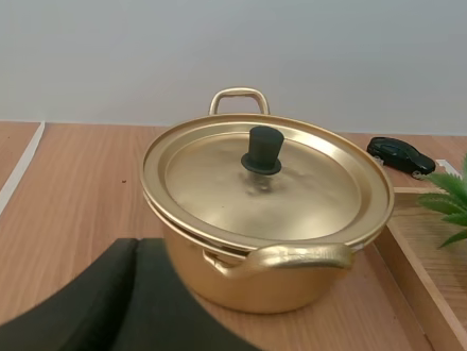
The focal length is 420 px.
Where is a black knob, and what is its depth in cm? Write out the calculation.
Position in the image: (265, 141)
Edges: (259, 173), (267, 126)
Size in pixels = √((267 − 259)² + (173 − 126)²) = 48 px
Physical size ≈ 3.2 cm
Distance = focal length × physical size / size in pixels = 420 × 3.2 / 48 = 28.0 cm
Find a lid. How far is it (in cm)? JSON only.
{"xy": [248, 182], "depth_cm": 27.2}
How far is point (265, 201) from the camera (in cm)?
25.7
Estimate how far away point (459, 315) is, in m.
0.269
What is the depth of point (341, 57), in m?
0.464
